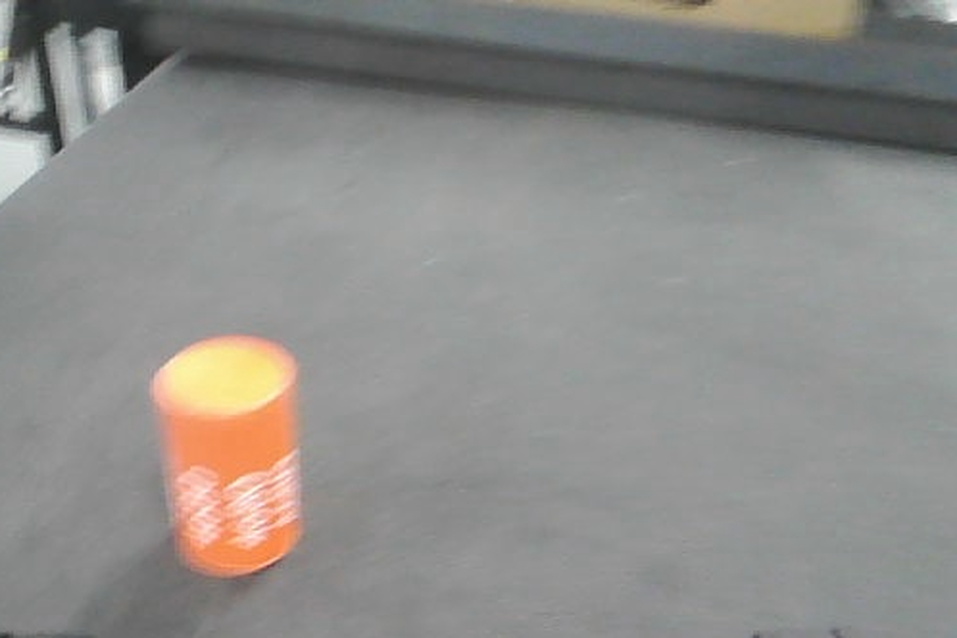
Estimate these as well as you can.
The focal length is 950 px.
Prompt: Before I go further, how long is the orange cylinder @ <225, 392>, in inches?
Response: Roughly 3.5 in.

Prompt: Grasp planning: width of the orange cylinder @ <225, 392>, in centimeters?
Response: The orange cylinder @ <225, 392>: about 4.8 cm.

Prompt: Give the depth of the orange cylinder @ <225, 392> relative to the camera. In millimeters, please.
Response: Maybe 323 mm.

